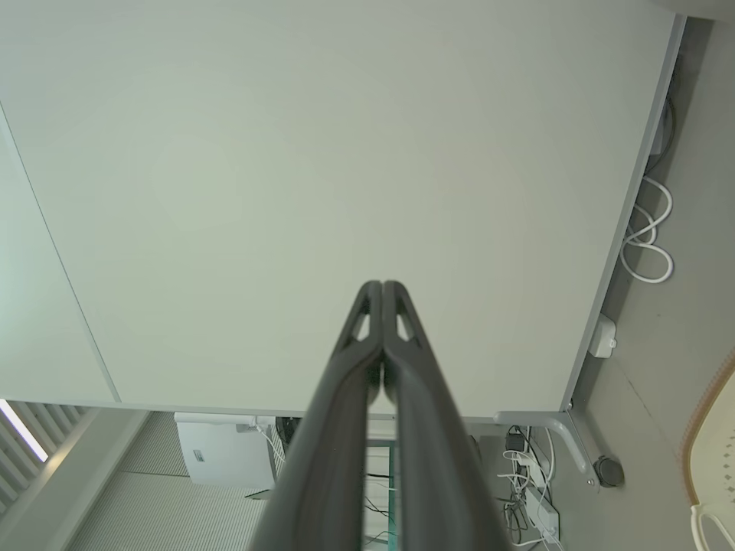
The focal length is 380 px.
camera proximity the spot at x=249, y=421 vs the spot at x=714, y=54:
the spot at x=714, y=54
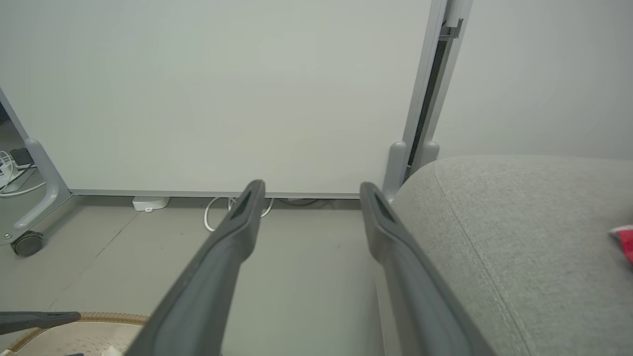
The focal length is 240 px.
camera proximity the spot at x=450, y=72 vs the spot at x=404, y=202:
the spot at x=404, y=202
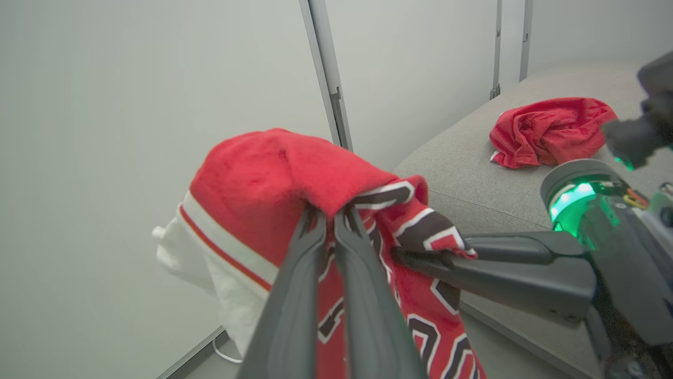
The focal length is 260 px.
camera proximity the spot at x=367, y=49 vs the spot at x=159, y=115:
the spot at x=159, y=115
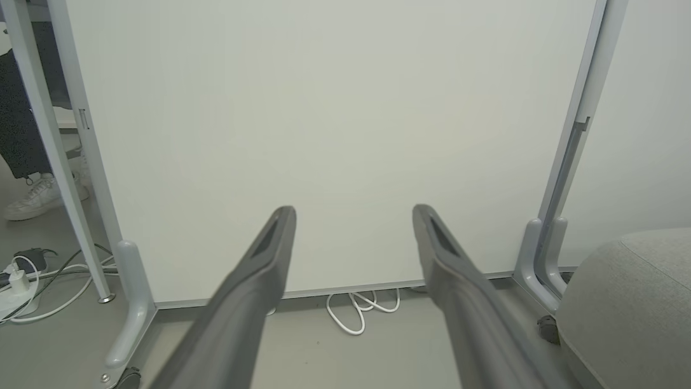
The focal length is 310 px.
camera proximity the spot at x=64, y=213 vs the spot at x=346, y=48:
the spot at x=346, y=48
